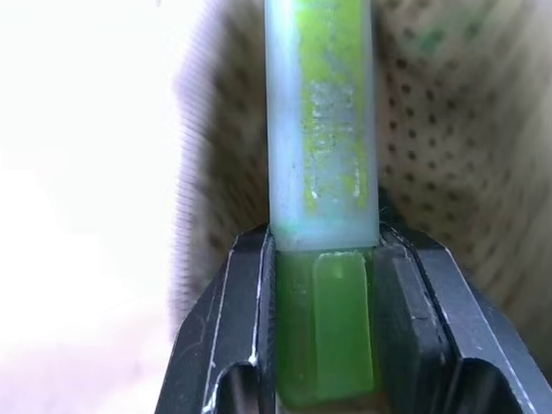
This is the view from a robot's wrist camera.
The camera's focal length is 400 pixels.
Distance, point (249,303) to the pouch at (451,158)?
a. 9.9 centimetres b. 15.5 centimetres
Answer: a. 9.9 centimetres
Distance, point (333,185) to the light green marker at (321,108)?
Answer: 1.6 centimetres
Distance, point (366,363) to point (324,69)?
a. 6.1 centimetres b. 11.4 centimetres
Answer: a. 6.1 centimetres
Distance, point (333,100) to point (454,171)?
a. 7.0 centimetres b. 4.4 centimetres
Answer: a. 7.0 centimetres
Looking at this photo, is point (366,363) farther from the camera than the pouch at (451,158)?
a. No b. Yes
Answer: a. No
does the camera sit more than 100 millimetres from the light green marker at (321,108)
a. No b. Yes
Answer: a. No
